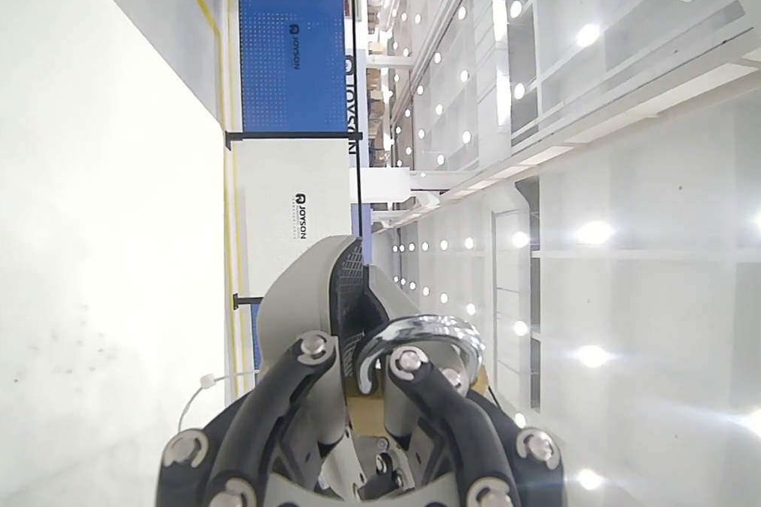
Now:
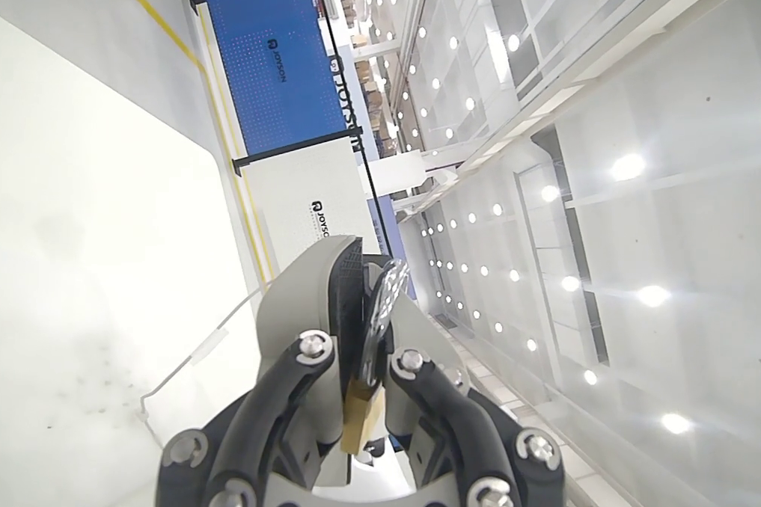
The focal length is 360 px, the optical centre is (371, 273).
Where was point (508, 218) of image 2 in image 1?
[477, 254]
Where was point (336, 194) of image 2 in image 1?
[322, 191]
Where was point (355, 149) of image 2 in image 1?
[350, 151]
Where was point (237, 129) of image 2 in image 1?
[238, 103]
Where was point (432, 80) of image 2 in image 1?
[436, 105]
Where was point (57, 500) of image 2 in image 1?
[9, 459]
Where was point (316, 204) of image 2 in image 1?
[299, 196]
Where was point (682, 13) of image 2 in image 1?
[676, 105]
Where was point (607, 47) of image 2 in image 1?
[602, 118]
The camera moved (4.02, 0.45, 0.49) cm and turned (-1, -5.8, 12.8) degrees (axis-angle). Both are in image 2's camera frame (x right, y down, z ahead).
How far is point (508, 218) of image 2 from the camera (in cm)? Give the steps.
In image 1: (477, 254)
Lens distortion: small
With the camera's turn undone = (477, 254) rotated by (1, 5.8, -12.8) degrees = (510, 219)
Shift in x = 510 - 508 = 2 px, too small to triangulate
Depth by eye ~ 628.5 cm
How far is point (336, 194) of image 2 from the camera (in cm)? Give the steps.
In image 1: (322, 191)
Lens distortion: small
With the camera's turn undone = (322, 191) rotated by (1, 5.8, -12.8) degrees = (341, 194)
Shift in x = 341 - 336 = 5 px, too small to triangulate
Depth by eye ~ 290.8 cm
